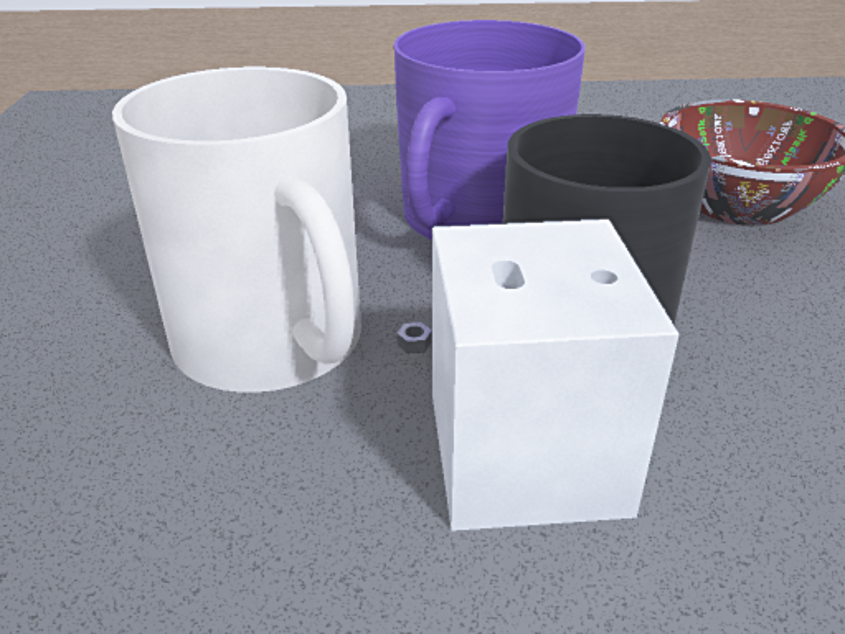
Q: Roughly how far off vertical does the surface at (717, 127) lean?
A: roughly 22 deg
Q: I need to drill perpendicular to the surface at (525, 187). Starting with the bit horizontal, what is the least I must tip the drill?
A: roughly 0 deg
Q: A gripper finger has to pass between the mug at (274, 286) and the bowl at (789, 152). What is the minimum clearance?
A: roughly 18.5 centimetres
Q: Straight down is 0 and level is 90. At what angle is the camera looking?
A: roughly 55 deg
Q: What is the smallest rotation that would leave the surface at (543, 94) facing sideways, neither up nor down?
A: roughly 1 deg
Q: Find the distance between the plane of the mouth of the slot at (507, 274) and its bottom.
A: roughly 0.9 centimetres
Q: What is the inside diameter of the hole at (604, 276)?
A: roughly 0.8 centimetres
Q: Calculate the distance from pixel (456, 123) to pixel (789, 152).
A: roughly 21.4 centimetres
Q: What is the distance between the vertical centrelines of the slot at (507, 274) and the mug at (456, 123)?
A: roughly 18.9 centimetres
